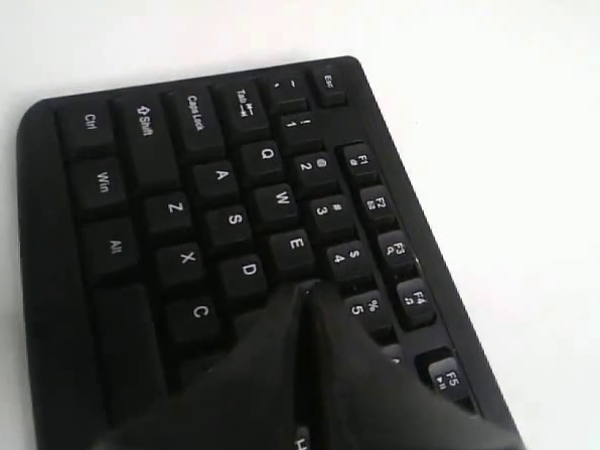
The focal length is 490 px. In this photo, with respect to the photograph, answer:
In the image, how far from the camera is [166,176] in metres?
0.18

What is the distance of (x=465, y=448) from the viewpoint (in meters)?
0.05

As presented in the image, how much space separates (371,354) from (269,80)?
0.14m

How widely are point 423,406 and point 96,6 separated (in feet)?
0.72

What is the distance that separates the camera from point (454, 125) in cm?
23.5

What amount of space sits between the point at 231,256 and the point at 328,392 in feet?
0.35

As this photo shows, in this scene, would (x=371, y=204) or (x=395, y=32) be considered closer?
(x=371, y=204)

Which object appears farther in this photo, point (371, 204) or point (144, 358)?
point (371, 204)

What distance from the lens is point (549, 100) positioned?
0.25 m

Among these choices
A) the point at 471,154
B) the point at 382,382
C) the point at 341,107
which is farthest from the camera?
the point at 471,154

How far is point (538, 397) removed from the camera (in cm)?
19.6

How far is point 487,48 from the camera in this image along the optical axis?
25.7 centimetres

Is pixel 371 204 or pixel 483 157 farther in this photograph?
pixel 483 157

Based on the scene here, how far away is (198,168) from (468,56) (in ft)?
0.52

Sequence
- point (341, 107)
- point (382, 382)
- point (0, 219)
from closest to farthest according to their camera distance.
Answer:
point (382, 382) < point (0, 219) < point (341, 107)

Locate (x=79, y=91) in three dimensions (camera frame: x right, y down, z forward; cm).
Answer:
(-9.0, -5.4, 20.1)

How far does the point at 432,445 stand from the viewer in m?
0.05

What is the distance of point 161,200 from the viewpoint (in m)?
0.17

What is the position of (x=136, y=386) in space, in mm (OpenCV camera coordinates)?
(-49, 48, 152)

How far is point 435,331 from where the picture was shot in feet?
0.58

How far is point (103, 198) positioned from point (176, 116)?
4.1 centimetres

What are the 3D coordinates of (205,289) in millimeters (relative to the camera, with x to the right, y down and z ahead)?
(-32, 22, 167)

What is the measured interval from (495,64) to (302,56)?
0.10 m
